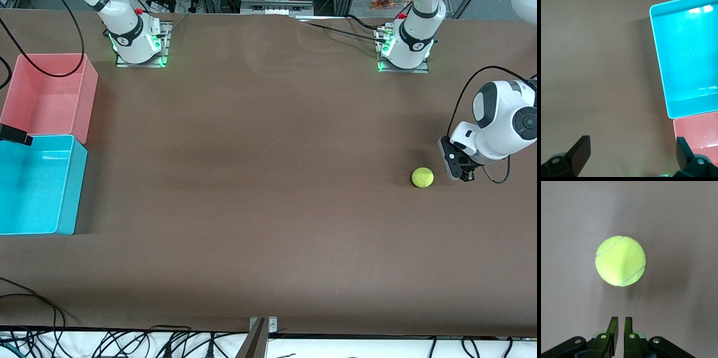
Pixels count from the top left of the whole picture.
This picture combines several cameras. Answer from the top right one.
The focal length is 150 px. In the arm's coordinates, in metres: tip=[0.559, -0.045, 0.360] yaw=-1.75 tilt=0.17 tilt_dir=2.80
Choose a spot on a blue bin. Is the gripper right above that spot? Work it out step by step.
Blue bin: pixel (704, 103)
Spot straight below the gripper: (643, 74)
Error right in the picture ≈ 0.206 m
Error up in the picture ≈ -0.092 m
Picture right, in the arm's axes = (cos(yaw), sin(yaw)) = (cos(-1.75), sin(-1.75)) = (-0.178, -0.984)
Picture up, in the arm's axes = (-sin(yaw), cos(yaw)) = (0.984, -0.178)
Move = error right × picture right + error up × picture up = 0.206 × (-0.178, -0.984) + (-0.092) × (0.984, -0.178) = (-0.127, -0.186) m
Target = tip + move = (0.559, -0.045) + (-0.127, -0.186) = (0.432, -0.231) m
Length of the move = √((-0.127)² + (-0.186)²) = 0.225 m
Lined up (within 0.02 m)? 0.225 ≥ 0.02, so no
